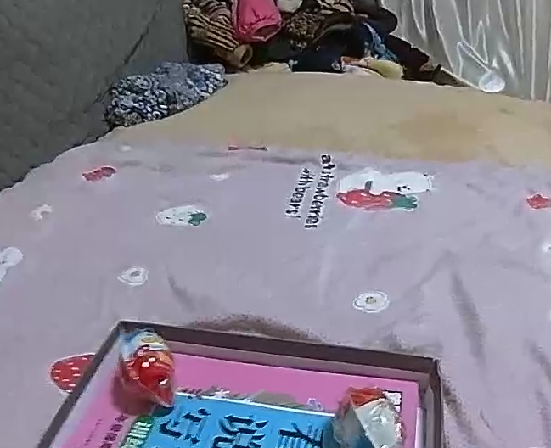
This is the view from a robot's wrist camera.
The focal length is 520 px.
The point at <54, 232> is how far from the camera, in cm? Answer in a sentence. The point at <54, 232> lies at roughly 70.0 centimetres from the camera.
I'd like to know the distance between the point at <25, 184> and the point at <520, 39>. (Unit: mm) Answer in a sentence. distance from the point at <25, 184> to the point at <520, 39> is roughly 2233 millimetres
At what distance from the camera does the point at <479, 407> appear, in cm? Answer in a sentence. The point at <479, 407> lies at roughly 40.4 centimetres from the camera.
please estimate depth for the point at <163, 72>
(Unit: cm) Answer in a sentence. The distance between the lens and the point at <163, 72> is 146.0 centimetres.
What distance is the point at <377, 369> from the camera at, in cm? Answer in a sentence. Measured from the camera, the point at <377, 369> is 44.4 centimetres away.
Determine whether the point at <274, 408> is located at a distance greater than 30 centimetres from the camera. Yes
